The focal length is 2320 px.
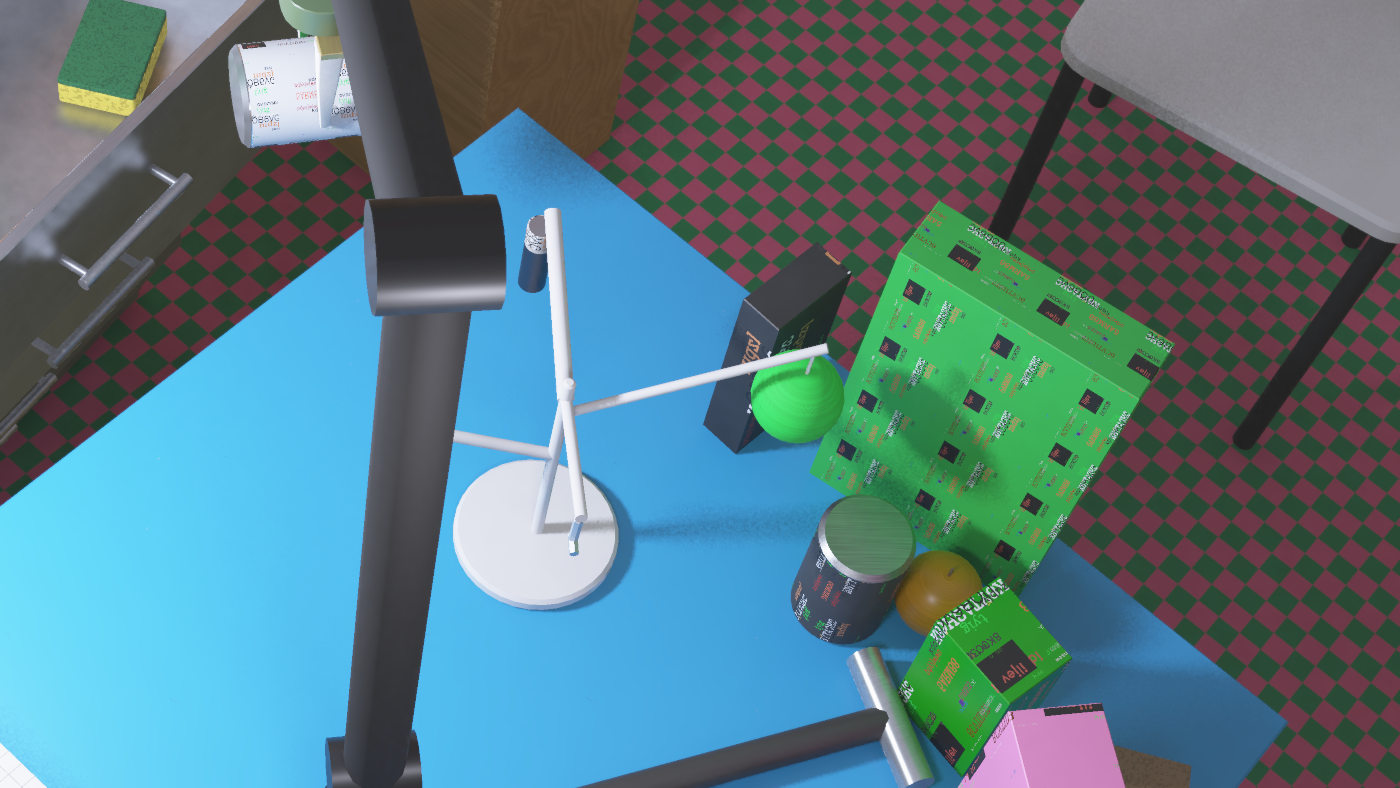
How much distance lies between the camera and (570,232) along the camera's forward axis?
193.9 centimetres

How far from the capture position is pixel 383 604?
1.310 meters

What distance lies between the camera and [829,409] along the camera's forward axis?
1.625 meters

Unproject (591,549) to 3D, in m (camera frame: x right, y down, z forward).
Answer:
(-0.083, 0.118, 1.765)

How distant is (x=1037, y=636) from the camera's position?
1.655m

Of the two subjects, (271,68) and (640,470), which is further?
(640,470)

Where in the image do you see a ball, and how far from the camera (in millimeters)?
[798,399], 1616 millimeters

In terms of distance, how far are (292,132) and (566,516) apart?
0.359 meters

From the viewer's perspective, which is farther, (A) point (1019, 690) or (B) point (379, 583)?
(A) point (1019, 690)

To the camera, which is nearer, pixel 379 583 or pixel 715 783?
pixel 379 583

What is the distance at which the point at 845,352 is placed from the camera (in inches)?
110.89

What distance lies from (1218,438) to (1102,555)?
0.242 meters

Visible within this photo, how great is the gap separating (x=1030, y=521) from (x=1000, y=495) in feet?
0.098

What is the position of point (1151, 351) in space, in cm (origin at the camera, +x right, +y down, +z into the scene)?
(30.9, -2.9, 159.0)

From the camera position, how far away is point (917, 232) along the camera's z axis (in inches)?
63.46

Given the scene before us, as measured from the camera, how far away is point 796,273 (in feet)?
5.678

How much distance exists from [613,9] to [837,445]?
1012mm

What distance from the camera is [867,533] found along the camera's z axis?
1.701 metres
